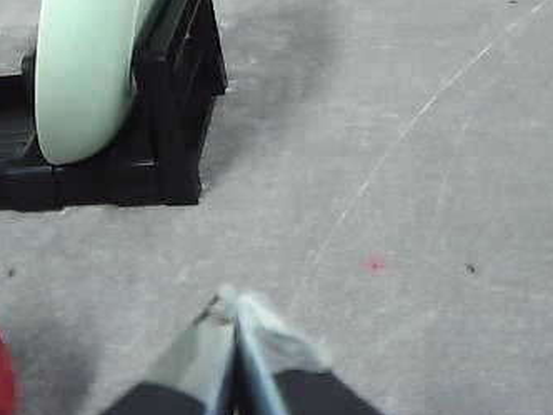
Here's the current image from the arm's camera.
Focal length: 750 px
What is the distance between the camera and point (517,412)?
24.9 centimetres
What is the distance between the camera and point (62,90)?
28.4 centimetres
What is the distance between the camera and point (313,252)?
32.0 centimetres
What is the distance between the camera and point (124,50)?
29.9 centimetres
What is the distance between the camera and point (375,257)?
31.3 centimetres
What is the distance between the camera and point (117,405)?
9.1 centimetres
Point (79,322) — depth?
30.4 centimetres
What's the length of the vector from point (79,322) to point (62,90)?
9.4 centimetres
